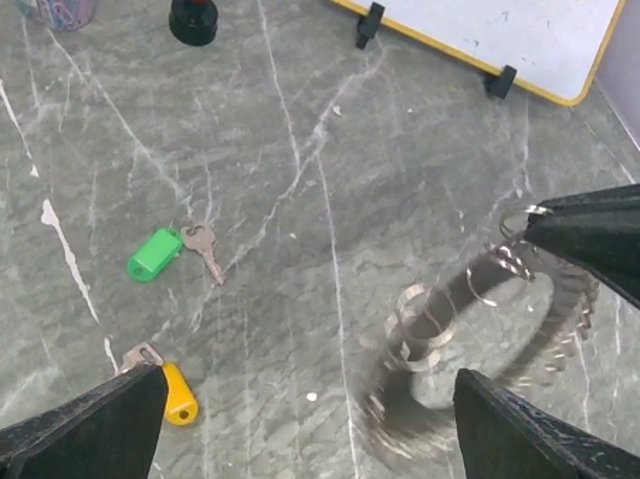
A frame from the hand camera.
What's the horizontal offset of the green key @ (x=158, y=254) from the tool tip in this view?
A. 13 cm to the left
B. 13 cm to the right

A. 13 cm to the left

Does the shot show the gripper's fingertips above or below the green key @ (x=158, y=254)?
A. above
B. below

B. below

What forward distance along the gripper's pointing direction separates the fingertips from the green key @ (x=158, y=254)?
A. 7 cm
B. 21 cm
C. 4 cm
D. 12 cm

B. 21 cm

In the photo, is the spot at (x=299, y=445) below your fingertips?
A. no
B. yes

B. yes

